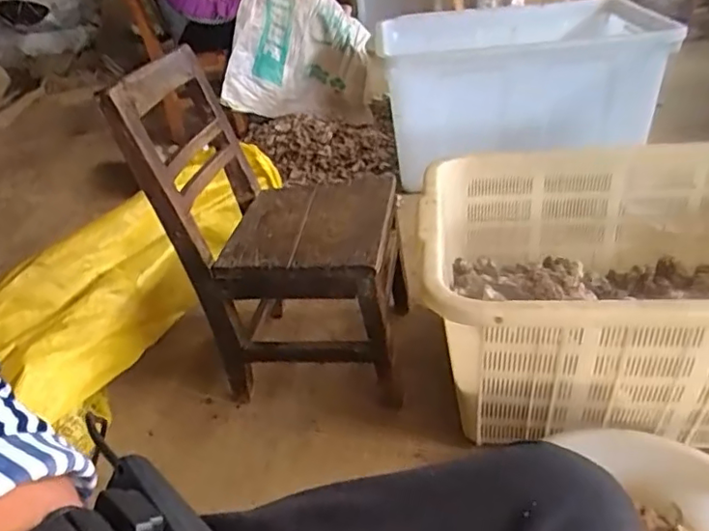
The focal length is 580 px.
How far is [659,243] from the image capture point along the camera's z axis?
3.525 ft

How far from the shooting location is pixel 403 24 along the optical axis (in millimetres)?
1547

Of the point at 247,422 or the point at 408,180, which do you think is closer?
the point at 247,422

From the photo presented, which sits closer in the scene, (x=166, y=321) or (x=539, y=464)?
(x=539, y=464)

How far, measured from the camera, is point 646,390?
70.7 cm

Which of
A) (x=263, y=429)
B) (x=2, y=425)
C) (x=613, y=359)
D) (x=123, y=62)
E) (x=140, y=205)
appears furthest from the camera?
(x=123, y=62)

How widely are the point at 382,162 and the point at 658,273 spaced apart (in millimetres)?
823

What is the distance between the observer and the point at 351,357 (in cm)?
85.4

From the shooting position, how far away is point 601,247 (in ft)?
3.336

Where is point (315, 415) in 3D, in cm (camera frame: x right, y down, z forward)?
(-6.1, 23.3, 90.8)

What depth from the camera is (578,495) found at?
29.9 centimetres

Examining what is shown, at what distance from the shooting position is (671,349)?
651mm

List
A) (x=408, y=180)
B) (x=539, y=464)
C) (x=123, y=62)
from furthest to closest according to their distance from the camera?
(x=123, y=62) → (x=408, y=180) → (x=539, y=464)

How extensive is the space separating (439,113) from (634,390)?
841 mm

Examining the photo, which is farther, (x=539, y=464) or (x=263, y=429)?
(x=263, y=429)

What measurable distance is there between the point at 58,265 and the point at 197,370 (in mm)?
283

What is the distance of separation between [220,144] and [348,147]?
30.56 inches

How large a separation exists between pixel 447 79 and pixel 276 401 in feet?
2.492

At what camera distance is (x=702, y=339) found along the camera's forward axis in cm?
63.2

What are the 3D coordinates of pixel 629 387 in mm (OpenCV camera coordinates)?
(332, 148, 707)

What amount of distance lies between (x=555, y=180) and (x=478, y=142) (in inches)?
20.19

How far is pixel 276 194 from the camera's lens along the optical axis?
973mm

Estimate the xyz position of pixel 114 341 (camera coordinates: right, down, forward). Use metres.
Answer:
(-0.368, 0.116, 0.897)
